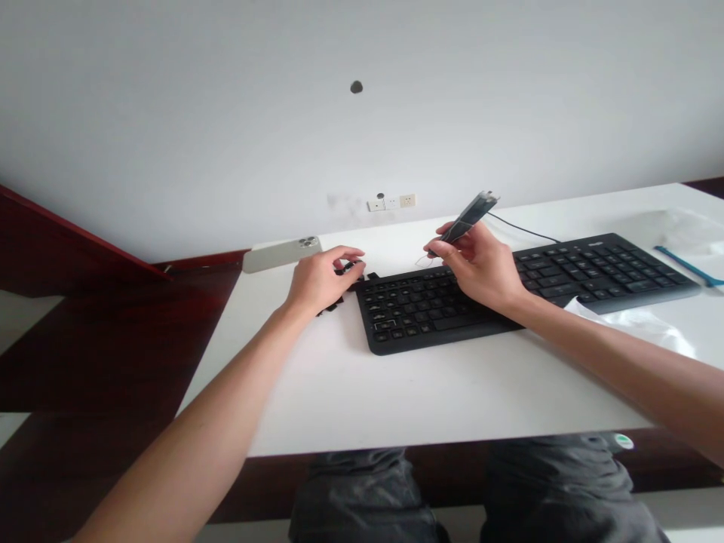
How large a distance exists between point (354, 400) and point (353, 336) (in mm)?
94

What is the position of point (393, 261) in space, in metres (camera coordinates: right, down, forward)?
(0.057, -0.025, 0.415)

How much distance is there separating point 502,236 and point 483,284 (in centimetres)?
22.2

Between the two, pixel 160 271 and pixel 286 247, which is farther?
pixel 160 271

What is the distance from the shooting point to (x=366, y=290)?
36.5cm

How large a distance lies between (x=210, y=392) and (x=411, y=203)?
1288 mm

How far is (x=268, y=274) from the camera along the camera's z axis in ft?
1.518

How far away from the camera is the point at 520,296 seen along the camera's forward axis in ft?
0.789

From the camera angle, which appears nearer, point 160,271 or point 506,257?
point 506,257

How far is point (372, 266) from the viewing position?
41.4 centimetres

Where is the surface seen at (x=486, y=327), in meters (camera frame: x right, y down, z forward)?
(0.159, 0.094, 0.290)

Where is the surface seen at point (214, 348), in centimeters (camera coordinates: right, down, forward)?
(-21.9, 15.1, 36.0)

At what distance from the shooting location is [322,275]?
0.309 m

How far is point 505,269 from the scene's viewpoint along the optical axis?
0.242m

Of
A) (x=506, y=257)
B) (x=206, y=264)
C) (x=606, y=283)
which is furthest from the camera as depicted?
(x=206, y=264)

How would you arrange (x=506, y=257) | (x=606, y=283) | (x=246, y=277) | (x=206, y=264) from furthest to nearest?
(x=206, y=264)
(x=246, y=277)
(x=606, y=283)
(x=506, y=257)

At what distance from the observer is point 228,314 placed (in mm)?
406

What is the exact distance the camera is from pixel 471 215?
23.9 centimetres

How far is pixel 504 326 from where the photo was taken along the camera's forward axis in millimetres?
288

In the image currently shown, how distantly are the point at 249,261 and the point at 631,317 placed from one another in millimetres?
602

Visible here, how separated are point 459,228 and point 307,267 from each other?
0.201 meters

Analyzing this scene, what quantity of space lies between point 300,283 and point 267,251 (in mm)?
221
